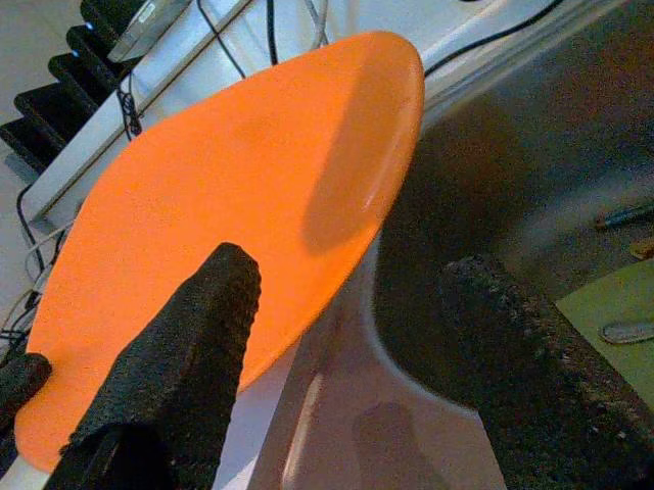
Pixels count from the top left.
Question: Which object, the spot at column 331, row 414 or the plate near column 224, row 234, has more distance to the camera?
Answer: the plate near column 224, row 234

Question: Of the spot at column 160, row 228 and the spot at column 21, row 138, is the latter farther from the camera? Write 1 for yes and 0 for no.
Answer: 1

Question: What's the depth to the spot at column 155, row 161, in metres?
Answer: 0.276 meters

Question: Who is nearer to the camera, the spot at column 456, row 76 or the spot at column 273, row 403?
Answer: the spot at column 273, row 403

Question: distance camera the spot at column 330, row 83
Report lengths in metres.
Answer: 0.207 meters

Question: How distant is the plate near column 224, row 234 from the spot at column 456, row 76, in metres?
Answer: 0.340 meters

